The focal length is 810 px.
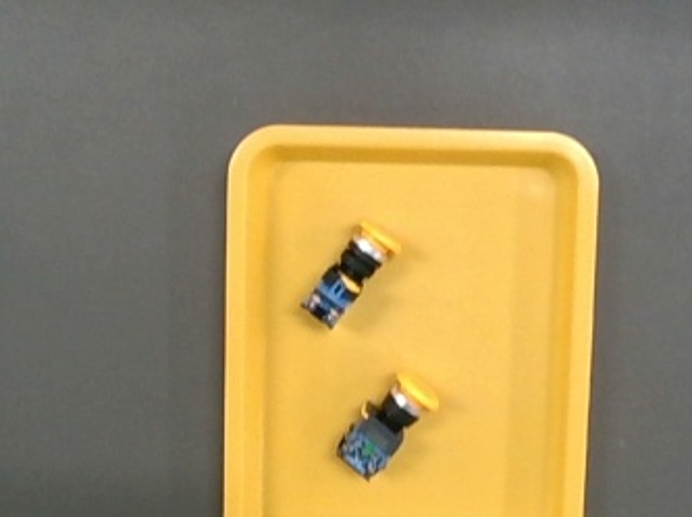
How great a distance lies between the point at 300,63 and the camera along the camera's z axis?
1.995 feet

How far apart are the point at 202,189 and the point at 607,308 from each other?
1.049 feet

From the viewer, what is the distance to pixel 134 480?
629mm

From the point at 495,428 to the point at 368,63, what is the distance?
0.29 metres

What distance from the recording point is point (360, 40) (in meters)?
0.60

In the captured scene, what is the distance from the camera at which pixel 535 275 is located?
1.977ft

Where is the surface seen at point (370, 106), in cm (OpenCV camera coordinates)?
(1.9, -11.3, 60.6)

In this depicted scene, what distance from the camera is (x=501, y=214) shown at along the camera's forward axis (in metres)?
0.60

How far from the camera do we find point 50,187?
2.043 feet

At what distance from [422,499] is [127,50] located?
0.41m

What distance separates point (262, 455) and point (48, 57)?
0.35 m

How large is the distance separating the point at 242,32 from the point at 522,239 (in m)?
0.26

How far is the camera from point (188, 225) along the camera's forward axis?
0.62m

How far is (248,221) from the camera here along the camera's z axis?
587 mm

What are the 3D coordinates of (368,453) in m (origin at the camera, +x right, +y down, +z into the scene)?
(0.017, 0.142, 0.583)

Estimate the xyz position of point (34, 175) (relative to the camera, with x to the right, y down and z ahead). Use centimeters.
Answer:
(-24.0, -6.4, 62.3)

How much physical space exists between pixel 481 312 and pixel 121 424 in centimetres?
29.2

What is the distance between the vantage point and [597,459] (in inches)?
23.94
